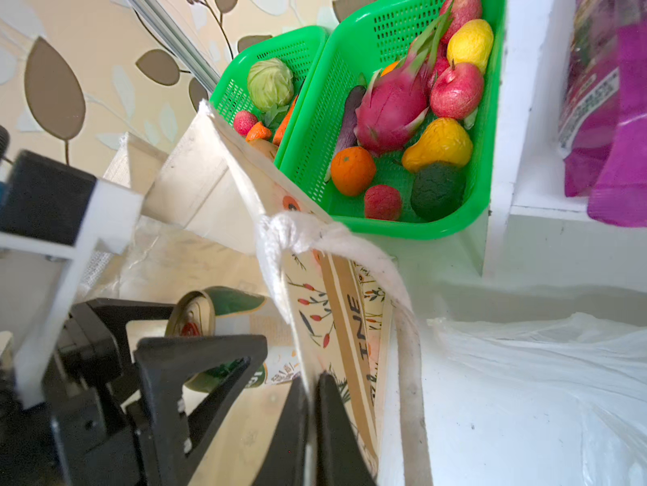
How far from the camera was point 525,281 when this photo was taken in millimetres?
302

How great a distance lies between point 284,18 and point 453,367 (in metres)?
0.600

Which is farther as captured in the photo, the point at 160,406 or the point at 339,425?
the point at 160,406

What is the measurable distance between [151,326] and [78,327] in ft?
0.190

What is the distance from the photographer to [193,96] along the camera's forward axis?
0.677 metres

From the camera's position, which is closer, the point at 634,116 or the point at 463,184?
the point at 634,116

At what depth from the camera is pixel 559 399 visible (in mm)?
260

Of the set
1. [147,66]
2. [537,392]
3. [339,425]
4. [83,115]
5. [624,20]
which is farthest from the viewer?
[147,66]

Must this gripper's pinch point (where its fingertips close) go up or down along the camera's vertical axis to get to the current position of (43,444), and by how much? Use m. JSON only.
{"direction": "down", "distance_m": 0.027}

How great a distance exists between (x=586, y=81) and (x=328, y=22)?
474 millimetres

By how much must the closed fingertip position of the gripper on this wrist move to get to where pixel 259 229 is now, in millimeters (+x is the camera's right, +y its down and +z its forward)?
(-21, -53, 10)

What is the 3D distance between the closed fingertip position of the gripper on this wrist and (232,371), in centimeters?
9.2

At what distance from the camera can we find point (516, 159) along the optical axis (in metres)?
0.141

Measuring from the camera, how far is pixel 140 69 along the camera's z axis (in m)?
0.567

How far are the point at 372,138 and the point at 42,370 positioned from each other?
380 mm

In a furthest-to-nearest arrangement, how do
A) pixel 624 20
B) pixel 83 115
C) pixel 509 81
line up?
pixel 83 115 → pixel 624 20 → pixel 509 81

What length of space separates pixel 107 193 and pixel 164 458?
11.1 cm

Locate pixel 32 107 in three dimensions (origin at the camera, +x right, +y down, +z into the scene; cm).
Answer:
(-49.4, -21.5, 43.7)

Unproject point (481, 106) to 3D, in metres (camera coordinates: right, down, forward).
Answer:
(0.197, -0.160, 0.343)

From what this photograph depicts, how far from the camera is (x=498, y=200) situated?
0.176 metres

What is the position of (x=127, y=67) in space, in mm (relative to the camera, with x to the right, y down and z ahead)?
(-411, -344, 545)

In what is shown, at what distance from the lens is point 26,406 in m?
0.107

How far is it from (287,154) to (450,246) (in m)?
0.250

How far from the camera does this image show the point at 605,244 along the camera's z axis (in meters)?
0.284

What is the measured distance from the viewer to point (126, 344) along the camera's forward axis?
178 millimetres

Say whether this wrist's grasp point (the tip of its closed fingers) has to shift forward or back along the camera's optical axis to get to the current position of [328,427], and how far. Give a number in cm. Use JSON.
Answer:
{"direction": "back", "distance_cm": 2.5}

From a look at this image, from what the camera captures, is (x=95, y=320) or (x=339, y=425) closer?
(x=339, y=425)
